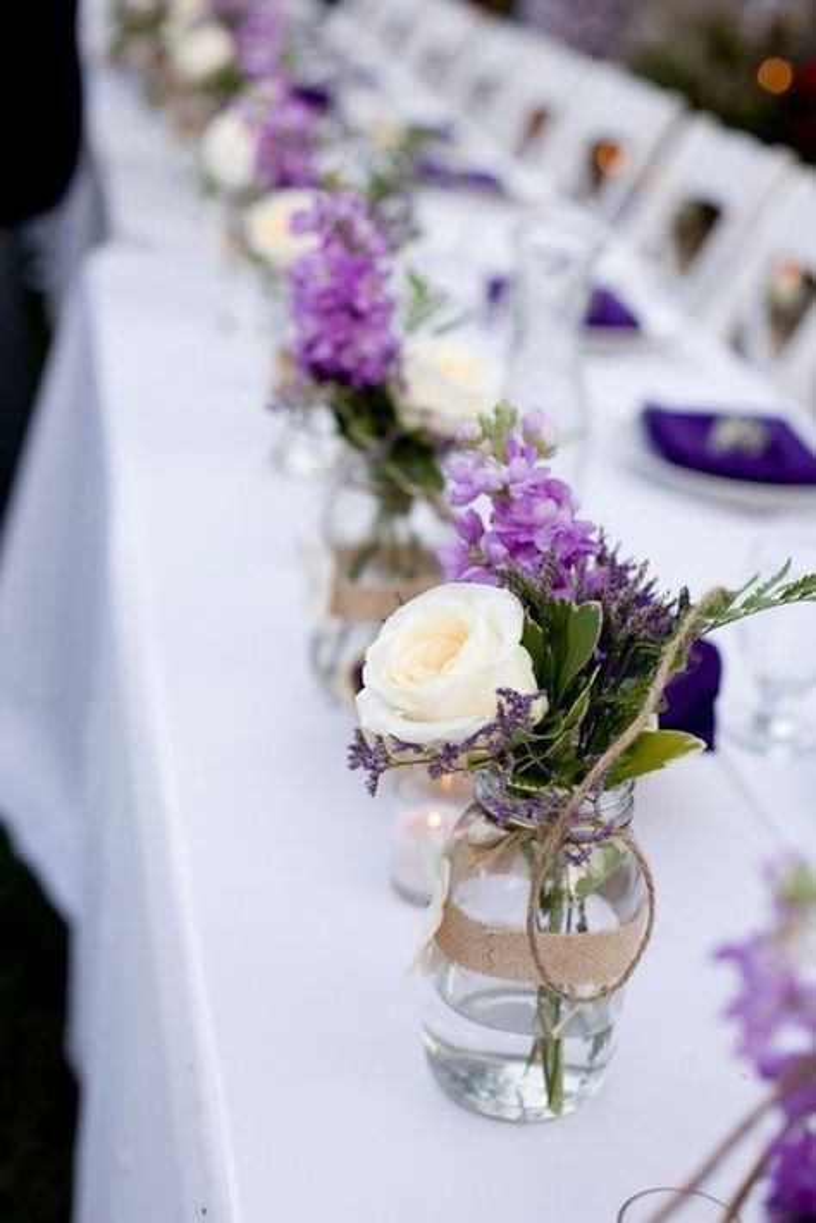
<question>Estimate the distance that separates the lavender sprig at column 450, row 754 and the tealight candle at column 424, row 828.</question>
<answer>300 mm</answer>
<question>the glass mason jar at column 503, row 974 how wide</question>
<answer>91 mm</answer>
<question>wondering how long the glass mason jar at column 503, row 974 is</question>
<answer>156 mm</answer>
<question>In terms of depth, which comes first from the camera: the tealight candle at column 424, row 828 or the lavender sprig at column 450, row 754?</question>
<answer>the lavender sprig</answer>
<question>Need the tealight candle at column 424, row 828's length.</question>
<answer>69 mm</answer>
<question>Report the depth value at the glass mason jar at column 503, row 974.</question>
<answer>1158 mm</answer>
